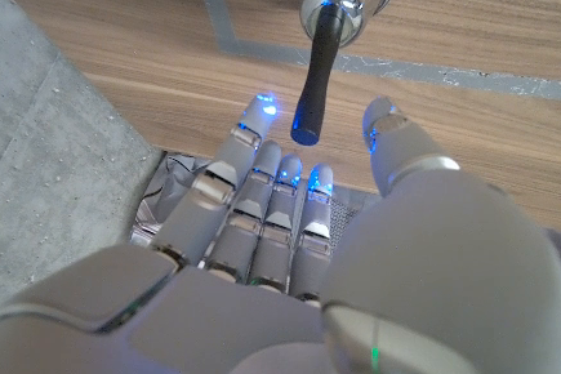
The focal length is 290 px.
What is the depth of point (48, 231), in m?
0.38
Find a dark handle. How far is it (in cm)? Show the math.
Position in the image: (306, 132)
Edges: (303, 145), (332, 4)
Size in pixels = √((332 − 303)² + (145 − 4)²) = 144 px
True size ≈ 8.0 cm
Depth = focal length × true size / size in pixels = 290 × 8.0 / 144 = 16.1 cm
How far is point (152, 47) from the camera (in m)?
0.30
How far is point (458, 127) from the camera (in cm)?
30.1
